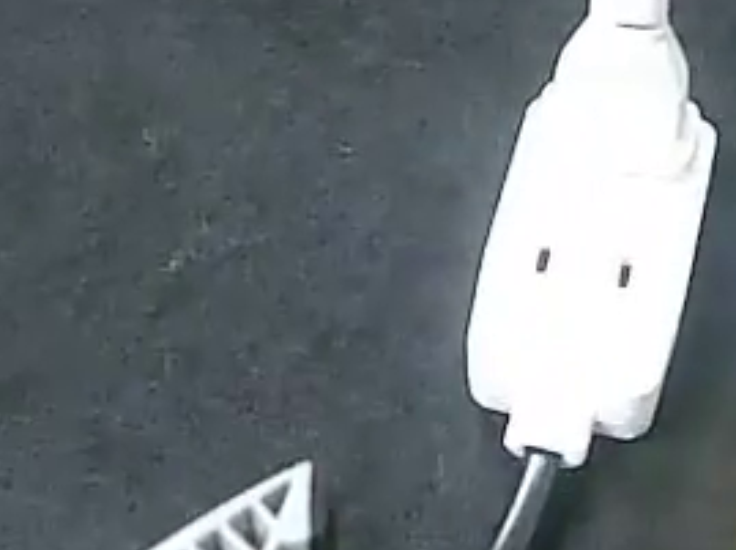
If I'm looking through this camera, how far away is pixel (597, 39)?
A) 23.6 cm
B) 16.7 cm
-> B) 16.7 cm
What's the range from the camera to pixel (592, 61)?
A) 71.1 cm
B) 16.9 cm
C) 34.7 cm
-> B) 16.9 cm
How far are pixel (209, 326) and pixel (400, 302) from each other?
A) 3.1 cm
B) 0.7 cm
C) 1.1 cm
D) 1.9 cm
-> A) 3.1 cm
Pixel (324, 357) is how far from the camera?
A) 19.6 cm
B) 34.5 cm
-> A) 19.6 cm
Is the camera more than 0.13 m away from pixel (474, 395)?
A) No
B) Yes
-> B) Yes
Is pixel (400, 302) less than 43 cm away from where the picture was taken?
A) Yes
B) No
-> A) Yes
